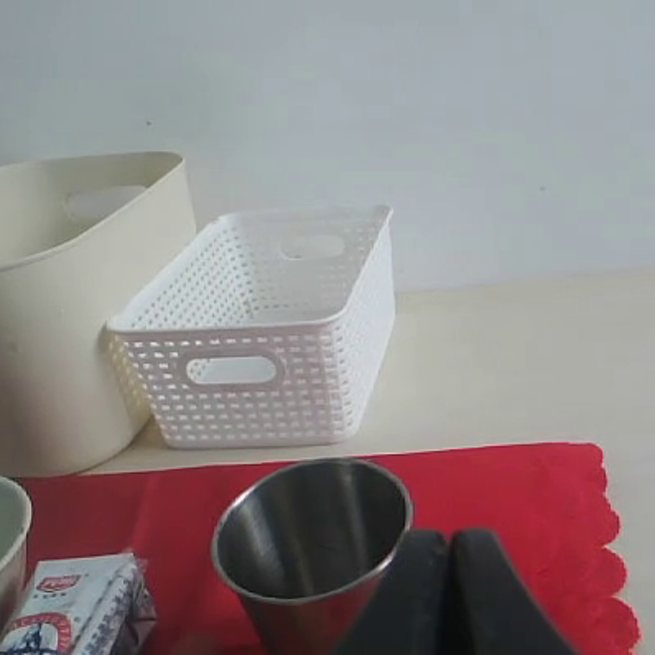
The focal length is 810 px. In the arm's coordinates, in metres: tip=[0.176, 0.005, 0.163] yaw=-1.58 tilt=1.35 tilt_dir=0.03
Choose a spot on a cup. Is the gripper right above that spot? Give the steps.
Cup: at (313, 552)
Going straight down, the gripper lands: below the image
Error right in the image: about -0.078 m
Error up in the image: about 0.174 m
Image right, in the arm's axes = (cos(yaw), sin(yaw)) = (cos(-1.58), sin(-1.58)) = (-0.009, -1.000)
Image up, in the arm's axes = (-sin(yaw), cos(yaw)) = (1.000, -0.009)
Move = error right * image right + error up * image up = -0.078 * (-0.009, -1.000) + 0.174 * (1.000, -0.009) = (0.175, 0.076) m
Target = tip + move = (0.176, 0.005) + (0.175, 0.076) = (0.351, 0.081) m
Distance to move = sqrt(0.175^2 + 0.076^2) = 0.191 m
Lined up (within 0.02 m)? 0.191 >= 0.02, so no
